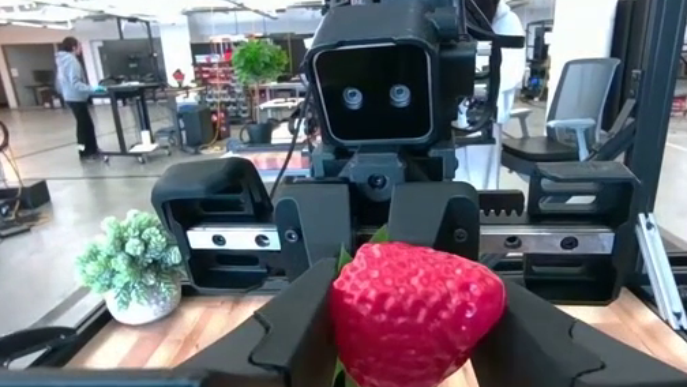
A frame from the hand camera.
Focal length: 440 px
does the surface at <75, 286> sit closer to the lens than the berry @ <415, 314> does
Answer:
no
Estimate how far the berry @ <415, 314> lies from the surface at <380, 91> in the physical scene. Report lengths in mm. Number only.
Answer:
103
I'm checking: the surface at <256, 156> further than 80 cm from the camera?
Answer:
yes
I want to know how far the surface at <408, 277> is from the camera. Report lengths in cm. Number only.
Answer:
8.4
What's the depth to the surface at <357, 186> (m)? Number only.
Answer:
0.178
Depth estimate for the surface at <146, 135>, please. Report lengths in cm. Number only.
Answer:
554.3
